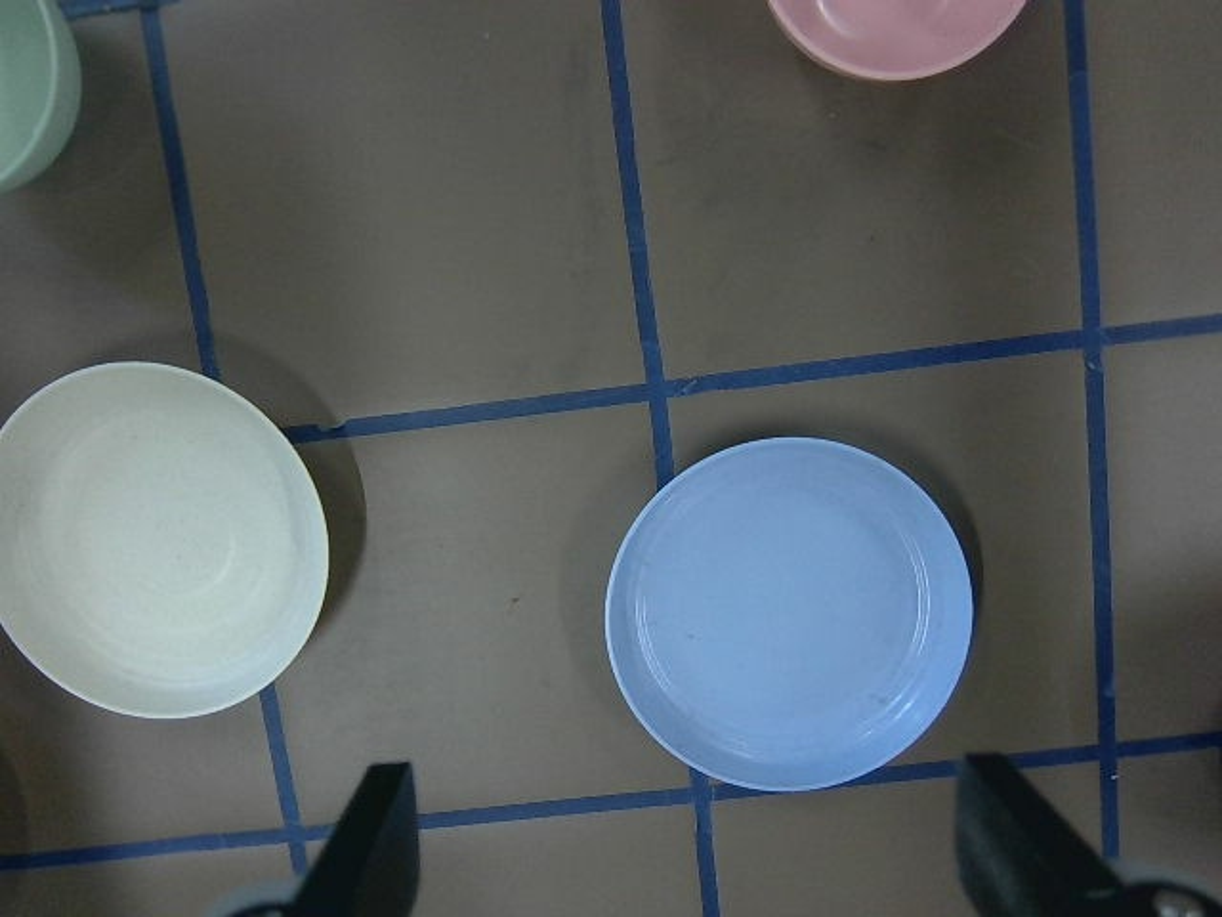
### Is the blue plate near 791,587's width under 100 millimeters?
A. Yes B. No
B

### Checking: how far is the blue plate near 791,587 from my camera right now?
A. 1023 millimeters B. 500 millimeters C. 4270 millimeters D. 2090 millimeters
B

